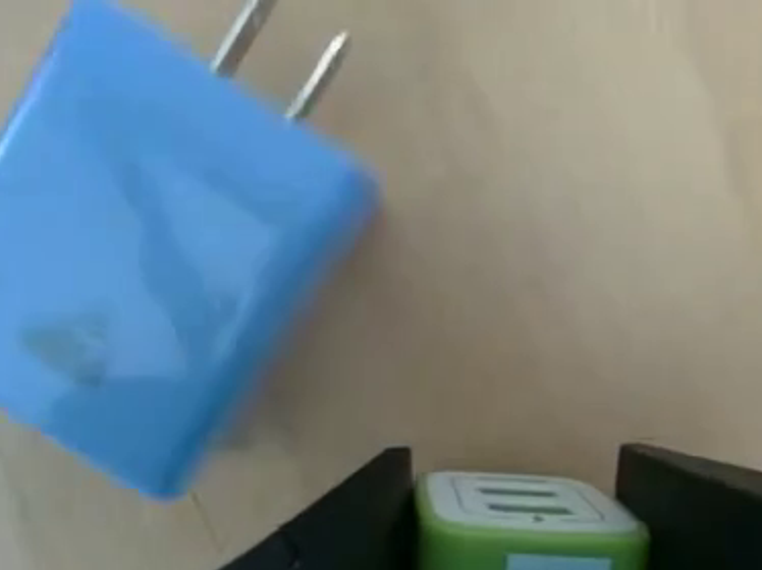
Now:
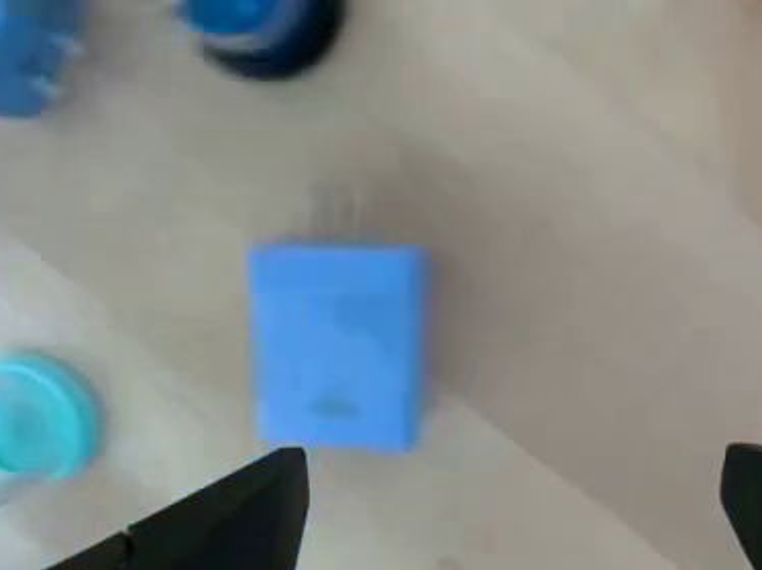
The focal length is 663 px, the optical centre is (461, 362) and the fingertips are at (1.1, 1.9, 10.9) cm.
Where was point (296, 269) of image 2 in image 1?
[144, 79]
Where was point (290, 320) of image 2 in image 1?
[74, 159]
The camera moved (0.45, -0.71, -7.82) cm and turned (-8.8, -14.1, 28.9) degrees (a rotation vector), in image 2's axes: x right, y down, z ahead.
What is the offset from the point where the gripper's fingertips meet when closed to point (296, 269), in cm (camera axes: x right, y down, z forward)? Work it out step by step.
Match in image 1: (144, 79)
Lens distortion: small
Corrected for the turn = (144, 79) rotated by (8.8, 14.1, -28.9) degrees = (195, 138)
Disparity in y = 138 - 269 = -131 px
Pixels from centre = 138 - 362 = -224 px
Depth = (focal length × move down - pixels from centre × move ahead) / disparity = (663 × (-0.71) - (-224) × (-7.82)) / (-131) = (-470.73 - 1751.68) / (-131) = -2222.41 / (-131) = 17.0 cm
Right of the camera = (x - centre x) × depth / focal length = (296 - 461) × 17.0 / 663 = -4.2 cm
Down from the camera = (y - centre y) × depth / focal length = (269 - 362) × 17.0 / 663 = -2.4 cm
Offset = (right, down, depth) - fingertips = (-4.2, -2.4, 17.0) - (1.1, 1.9, 10.9) = (-5.3, -4.3, 6.1) cm
Between the fingers? no
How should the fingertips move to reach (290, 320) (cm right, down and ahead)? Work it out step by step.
Match in image 1: (74, 159)
Lens distortion: small
Corrected for the turn = (74, 159) rotated by (8.8, 14.1, -28.9) degrees = (187, 239)
Disparity in x = 187 - 290 = -103 px
Pixels from centre = 187 - 461 = -274 px
Depth = (focal length × move right - pixels from centre × move ahead) / disparity = (663 × 0.45 - (-274) × (-7.82)) / (-103) = (298.35 - 2142.68) / (-103) = -1844.33 / (-103) = 17.9 cm
Right of the camera = (x - centre x) × depth / focal length = (290 - 461) × 17.9 / 663 = -4.6 cm
Down from the camera = (y - centre y) × depth / focal length = (320 - 362) × 17.9 / 663 = -1.1 cm
Offset = (right, down, depth) - fingertips = (-4.6, -1.1, 17.9) - (1.1, 1.9, 10.9) = (-5.7, -3.0, 7.0) cm
Between the fingers? no
